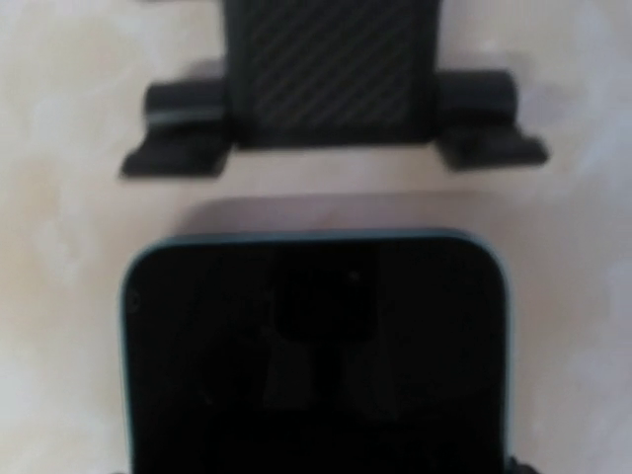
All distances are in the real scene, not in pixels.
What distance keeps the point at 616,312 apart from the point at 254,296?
0.243 ft

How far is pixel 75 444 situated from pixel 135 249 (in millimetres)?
44

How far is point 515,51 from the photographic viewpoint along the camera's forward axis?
9.8 centimetres

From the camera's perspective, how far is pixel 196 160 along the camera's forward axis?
77 mm

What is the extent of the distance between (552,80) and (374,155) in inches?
1.65

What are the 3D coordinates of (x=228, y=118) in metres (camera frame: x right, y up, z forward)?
(-0.014, 0.021, 0.085)

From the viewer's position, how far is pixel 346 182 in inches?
3.81

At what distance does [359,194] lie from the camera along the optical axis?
0.317 feet

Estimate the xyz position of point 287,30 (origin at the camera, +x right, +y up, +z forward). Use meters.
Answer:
(-0.004, 0.034, 0.078)

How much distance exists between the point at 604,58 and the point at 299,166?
0.233ft

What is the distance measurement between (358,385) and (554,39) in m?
0.08

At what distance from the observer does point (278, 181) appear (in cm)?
9.7

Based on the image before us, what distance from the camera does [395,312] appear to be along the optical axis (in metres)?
0.09

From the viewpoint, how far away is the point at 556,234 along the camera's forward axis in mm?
96

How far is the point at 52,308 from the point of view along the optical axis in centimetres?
9.7

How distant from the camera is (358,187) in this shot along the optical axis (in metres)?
0.10

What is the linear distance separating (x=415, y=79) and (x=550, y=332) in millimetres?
56

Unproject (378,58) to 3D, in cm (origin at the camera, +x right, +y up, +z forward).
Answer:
(1.1, 2.9, 8.0)
